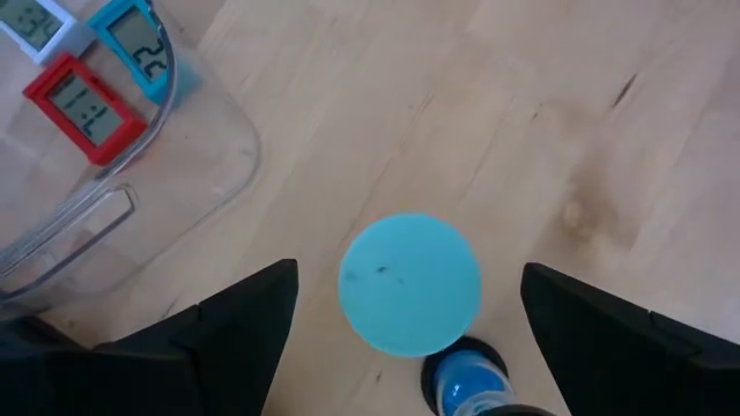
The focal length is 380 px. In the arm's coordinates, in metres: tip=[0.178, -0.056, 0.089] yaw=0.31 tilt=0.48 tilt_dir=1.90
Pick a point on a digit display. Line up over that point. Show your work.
Digit display: at (35, 30)
Where the gripper would land: (407, 277)
Error right in the picture ≈ -0.211 m
Error up in the picture ≈ 0.140 m
Picture right, in the arm's axes = (cos(yaw), sin(yaw)) = (cos(0.31), sin(0.31)) = (0.952, 0.305)
Picture up, in the arm's axes = (-sin(yaw), cos(yaw)) = (-0.305, 0.952)
Move = error right × picture right + error up × picture up = -0.211 × (0.952, 0.305) + 0.140 × (-0.305, 0.952) = (-0.244, 0.069) m
New position = tip + move = (0.178, -0.056) + (-0.244, 0.069) = (-0.066, 0.013) m
Length of the move = √((-0.244)² + 0.069²) = 0.254 m
Lined up before moving (within 0.02 m)? 0.254 ≥ 0.02, so no
